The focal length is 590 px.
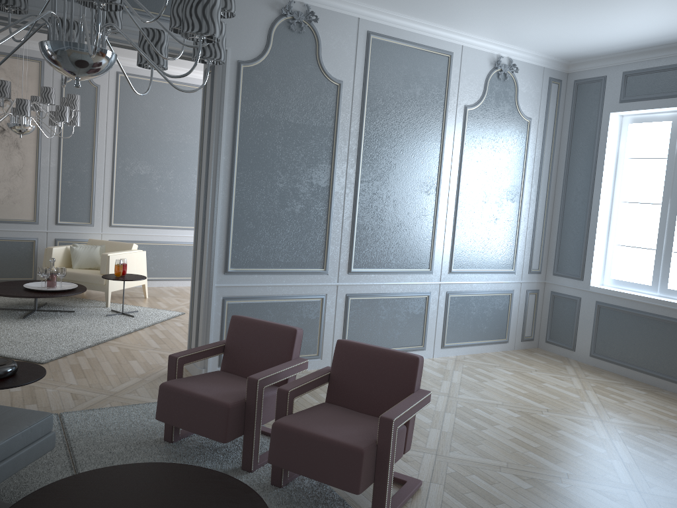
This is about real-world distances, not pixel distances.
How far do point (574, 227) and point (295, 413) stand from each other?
12.5ft

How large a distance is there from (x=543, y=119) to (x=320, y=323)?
9.46 feet

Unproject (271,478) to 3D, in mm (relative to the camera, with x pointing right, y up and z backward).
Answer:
(-305, -1066, -2663)

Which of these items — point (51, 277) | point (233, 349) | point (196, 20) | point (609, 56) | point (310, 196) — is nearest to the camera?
point (196, 20)

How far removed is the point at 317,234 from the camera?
4372 mm

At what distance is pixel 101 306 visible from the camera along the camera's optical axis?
6.03m

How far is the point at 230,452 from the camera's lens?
296 cm

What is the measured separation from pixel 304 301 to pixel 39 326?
96.2 inches

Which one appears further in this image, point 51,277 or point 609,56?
point 51,277

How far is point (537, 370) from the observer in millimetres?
4960

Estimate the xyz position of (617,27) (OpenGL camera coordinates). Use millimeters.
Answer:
(2076, 1607, -4356)

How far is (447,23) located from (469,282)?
2176 mm

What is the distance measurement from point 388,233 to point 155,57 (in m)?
2.75

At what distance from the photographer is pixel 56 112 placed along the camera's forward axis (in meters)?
5.13

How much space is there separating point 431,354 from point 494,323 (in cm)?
77

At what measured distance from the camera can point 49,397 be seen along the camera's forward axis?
3513mm

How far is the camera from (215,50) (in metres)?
2.08

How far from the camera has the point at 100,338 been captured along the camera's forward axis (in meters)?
4.85

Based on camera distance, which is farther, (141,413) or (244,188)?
(244,188)

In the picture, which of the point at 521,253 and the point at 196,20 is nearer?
the point at 196,20

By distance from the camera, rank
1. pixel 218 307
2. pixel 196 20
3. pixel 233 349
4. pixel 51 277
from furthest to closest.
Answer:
pixel 51 277
pixel 218 307
pixel 233 349
pixel 196 20

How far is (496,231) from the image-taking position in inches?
209

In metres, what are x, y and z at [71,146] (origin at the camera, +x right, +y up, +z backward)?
(-3.08, 1.12, -6.76)
